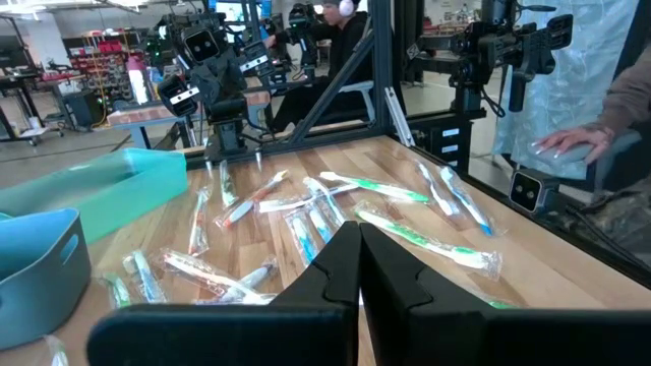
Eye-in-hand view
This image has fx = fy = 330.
Report the dark grey plastic bin near <39, 310>'s offset above or below the gripper's aim line in the gripper frame. (in inches) Count down as positive.
6.2

L/R offset to the dark grey plastic bin near <39, 310> from the tips? (in inches) Use signs: + is left.
11.0

How far away along the pointing direction is the dark grey plastic bin near <39, 310> from the gripper fingertips? (in inches)
5.9

